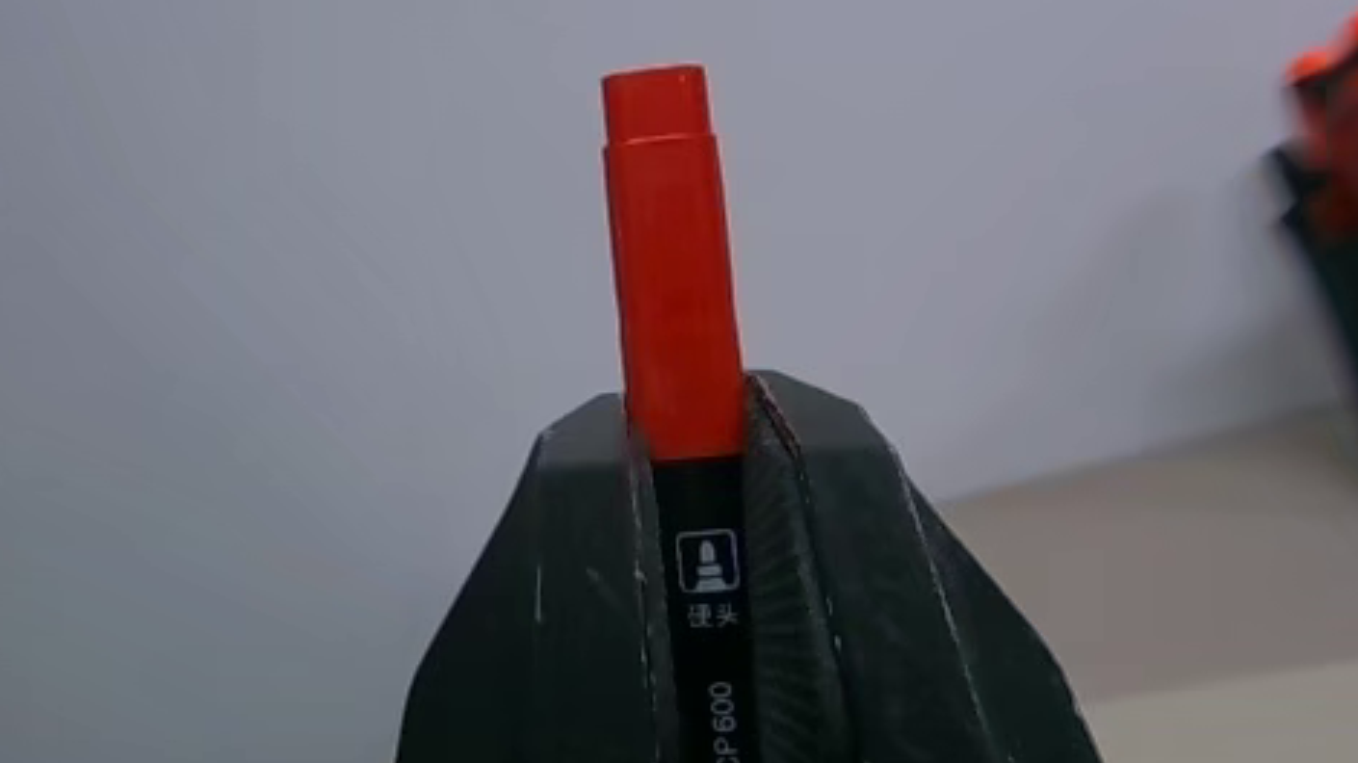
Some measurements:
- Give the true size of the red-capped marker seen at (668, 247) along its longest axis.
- around 1.3 inches
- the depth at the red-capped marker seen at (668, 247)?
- around 3.8 inches
